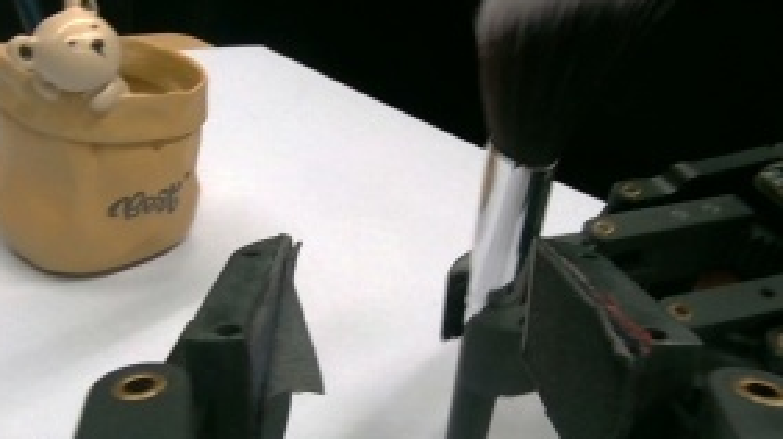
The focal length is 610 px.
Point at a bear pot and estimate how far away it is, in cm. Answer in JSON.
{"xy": [98, 159], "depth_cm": 21.9}
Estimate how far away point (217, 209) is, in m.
0.32
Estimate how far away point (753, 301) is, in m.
0.13
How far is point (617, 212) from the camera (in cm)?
17.5
